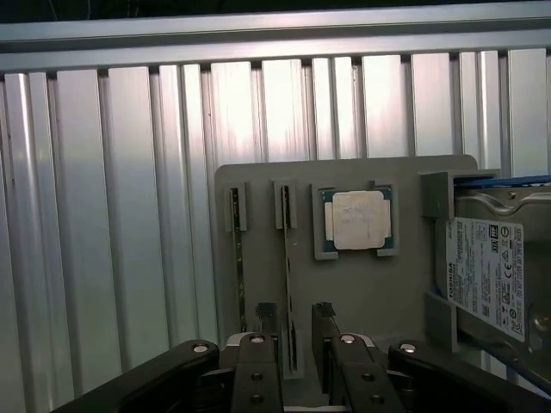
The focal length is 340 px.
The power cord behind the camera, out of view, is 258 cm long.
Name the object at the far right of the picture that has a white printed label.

A hard drive

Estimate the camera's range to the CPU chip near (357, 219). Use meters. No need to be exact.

about 0.25 m

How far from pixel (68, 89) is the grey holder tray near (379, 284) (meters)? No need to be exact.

about 0.29 m

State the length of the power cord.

258 cm

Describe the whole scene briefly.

A grey holder with computer parts slotted into it sits on a ribbed, silvery metal surface. Black gripper fingers reach in from the bottom of the view, and a metal rail runs across the top.

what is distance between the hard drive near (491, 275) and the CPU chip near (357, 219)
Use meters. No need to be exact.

about 0.09 m

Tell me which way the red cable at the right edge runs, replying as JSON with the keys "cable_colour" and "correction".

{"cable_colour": "blue", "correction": "There is no red cable at the right edge; the cable there is blue and runs roughly sideways out of the frame."}

